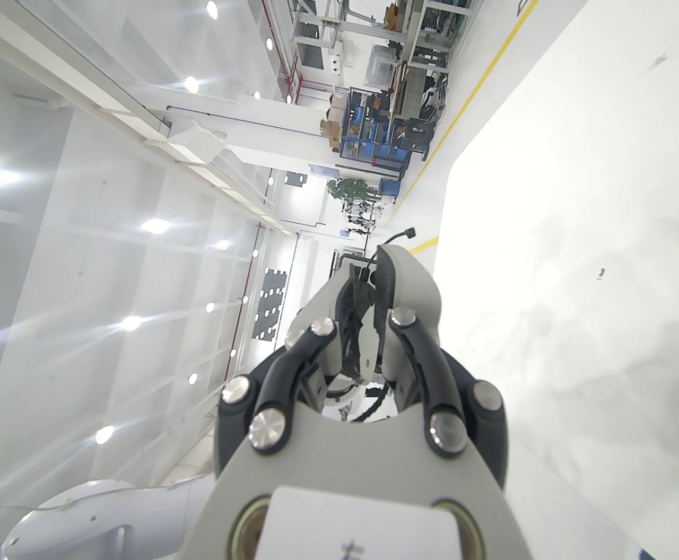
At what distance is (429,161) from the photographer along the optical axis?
3461 millimetres

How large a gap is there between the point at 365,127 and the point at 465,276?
445.2 cm

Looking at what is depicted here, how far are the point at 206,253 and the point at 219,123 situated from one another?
3021 mm

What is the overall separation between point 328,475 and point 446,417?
0.098 feet

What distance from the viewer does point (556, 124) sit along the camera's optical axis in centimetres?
33.0

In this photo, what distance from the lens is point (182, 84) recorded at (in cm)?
450.9

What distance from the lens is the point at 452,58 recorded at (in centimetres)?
316.0

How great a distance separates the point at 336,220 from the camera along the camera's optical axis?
7.808 meters

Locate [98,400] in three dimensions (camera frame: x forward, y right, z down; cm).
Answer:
(397.5, -440.2, 232.6)

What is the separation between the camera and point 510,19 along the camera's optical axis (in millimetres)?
1866

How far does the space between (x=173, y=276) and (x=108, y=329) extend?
4.519ft

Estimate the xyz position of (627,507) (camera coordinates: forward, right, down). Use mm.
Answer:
(180, 209, 191)

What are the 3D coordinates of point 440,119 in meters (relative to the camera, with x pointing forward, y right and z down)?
(3.329, 1.133, -2.025)

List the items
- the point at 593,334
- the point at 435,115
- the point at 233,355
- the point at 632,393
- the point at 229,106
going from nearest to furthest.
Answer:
the point at 632,393, the point at 593,334, the point at 435,115, the point at 229,106, the point at 233,355

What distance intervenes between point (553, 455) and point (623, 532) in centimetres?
7.1

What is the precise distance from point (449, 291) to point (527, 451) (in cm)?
32.6

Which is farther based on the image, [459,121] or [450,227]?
[459,121]

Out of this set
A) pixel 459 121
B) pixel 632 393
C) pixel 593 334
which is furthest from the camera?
pixel 459 121

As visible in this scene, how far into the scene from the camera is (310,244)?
8134 mm

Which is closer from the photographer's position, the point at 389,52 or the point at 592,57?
the point at 592,57

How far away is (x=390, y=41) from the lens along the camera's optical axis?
348.2 cm

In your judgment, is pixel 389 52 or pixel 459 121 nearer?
pixel 459 121

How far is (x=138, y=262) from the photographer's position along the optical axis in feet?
14.384
